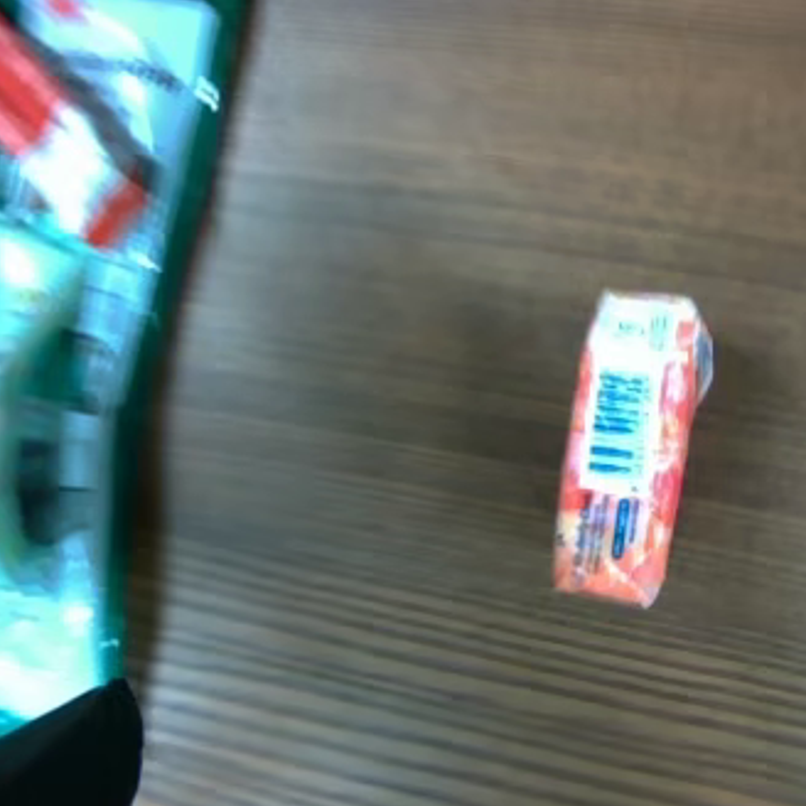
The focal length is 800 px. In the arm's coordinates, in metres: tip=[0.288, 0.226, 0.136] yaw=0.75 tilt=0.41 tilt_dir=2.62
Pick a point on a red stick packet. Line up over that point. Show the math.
Red stick packet: at (647, 342)
Where the gripper would land: (575, 571)
Gap right in the picture ≈ 0.016 m
Gap up in the picture ≈ 0.054 m
Picture right, in the arm's axes = (cos(yaw), sin(yaw)) = (cos(0.75), sin(0.75)) = (0.732, 0.682)
Picture up, in the arm's axes = (-sin(yaw), cos(yaw)) = (-0.682, 0.732)
Move = gap right · picture right + gap up · picture up = 0.016 · (0.732, 0.682) + 0.054 · (-0.682, 0.732) = (-0.025, 0.050) m
New position = tip + move = (0.288, 0.226) + (-0.025, 0.050) = (0.263, 0.276) m
Distance to move = √((-0.025)² + 0.050²) = 0.056 m
Already lined up (within 0.02 m)? 0.056 ≥ 0.02, so no
